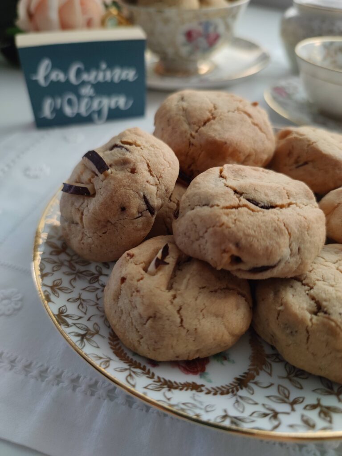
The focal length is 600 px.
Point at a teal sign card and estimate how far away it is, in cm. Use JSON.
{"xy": [84, 74], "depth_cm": 37.9}
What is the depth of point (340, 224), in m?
0.261
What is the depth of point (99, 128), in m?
0.408
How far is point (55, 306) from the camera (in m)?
0.248
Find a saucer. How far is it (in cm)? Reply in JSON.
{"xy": [221, 71], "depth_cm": 46.1}
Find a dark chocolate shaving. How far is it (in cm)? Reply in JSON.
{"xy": [262, 268], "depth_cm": 23.4}
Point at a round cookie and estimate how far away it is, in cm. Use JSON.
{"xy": [250, 222], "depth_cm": 23.5}
